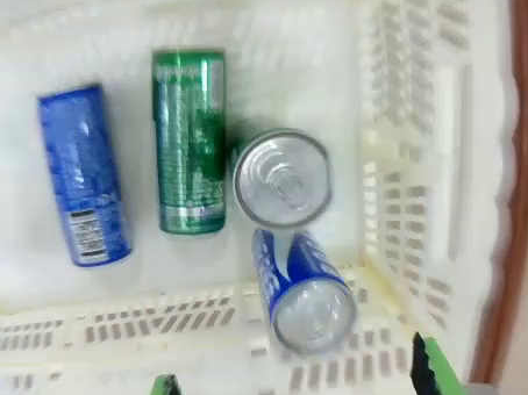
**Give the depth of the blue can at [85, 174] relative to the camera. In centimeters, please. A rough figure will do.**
approximately 27 cm

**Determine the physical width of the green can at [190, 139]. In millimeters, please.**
approximately 49 mm

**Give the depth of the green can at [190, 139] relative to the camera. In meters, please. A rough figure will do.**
approximately 0.27 m

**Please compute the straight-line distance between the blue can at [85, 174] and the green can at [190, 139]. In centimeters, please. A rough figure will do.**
approximately 8 cm

